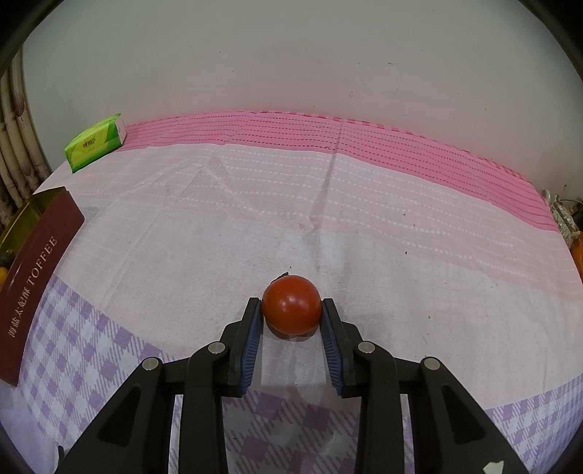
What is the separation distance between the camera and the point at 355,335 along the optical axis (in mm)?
88

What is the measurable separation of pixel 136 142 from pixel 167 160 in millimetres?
172

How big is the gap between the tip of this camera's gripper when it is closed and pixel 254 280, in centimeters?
3.1

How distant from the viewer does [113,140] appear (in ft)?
0.982

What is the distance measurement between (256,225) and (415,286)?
0.126 meters

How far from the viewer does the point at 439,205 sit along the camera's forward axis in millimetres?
196

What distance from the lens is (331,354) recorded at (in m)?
0.085

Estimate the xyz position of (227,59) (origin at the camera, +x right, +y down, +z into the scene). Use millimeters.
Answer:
(-114, -340, 289)

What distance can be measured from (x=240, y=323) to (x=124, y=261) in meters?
0.126

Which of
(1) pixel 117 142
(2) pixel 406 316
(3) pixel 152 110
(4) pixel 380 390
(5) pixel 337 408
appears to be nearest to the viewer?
(4) pixel 380 390

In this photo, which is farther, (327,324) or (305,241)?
(305,241)

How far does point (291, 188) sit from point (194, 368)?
0.172 m

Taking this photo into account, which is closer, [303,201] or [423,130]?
[303,201]

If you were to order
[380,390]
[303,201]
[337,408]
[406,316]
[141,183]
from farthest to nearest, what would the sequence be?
[141,183]
[303,201]
[406,316]
[337,408]
[380,390]

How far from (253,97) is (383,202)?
31.8cm

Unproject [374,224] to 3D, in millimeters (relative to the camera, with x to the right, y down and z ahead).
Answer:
(69, -19, 174)

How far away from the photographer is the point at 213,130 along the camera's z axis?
1.027 ft

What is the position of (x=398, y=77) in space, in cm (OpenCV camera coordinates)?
(17.7, -27.8, 25.6)

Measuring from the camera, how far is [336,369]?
0.073 metres

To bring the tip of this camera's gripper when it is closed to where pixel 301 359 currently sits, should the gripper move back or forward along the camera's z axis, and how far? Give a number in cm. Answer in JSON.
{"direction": "back", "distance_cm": 2.2}

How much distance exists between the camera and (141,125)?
1.270ft

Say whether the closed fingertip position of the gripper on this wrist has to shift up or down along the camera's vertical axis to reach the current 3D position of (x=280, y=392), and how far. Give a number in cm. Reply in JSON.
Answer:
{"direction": "down", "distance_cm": 3.7}

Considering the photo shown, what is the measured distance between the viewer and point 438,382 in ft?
0.170

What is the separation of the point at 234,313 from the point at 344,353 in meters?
0.074

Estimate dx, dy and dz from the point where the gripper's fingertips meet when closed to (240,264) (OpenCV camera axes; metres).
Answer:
(-0.035, -0.025, 0.020)

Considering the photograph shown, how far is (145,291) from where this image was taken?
0.433ft

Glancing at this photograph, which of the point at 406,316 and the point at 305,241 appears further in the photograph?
the point at 305,241
